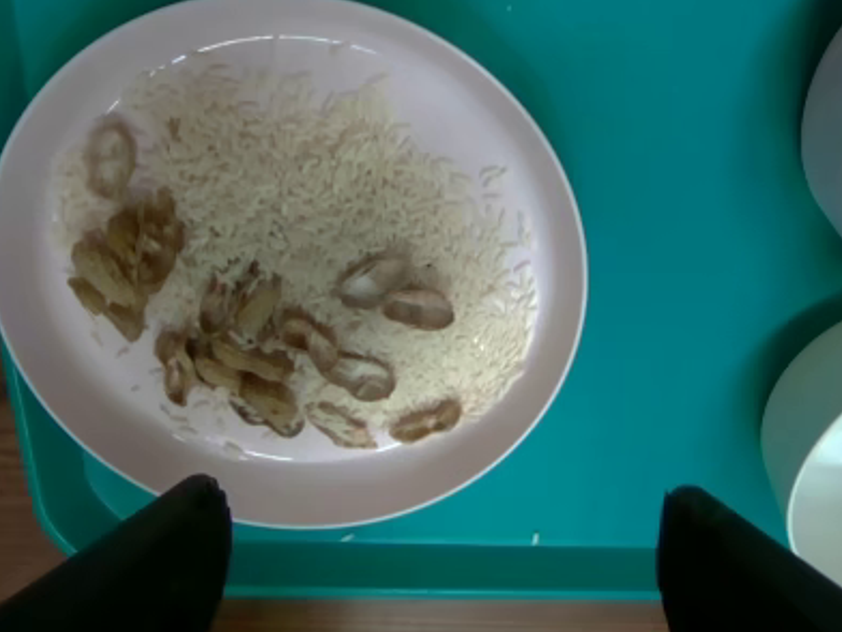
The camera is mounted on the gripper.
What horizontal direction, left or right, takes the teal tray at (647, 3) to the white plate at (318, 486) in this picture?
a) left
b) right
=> a
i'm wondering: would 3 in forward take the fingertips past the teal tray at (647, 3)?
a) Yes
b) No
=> b
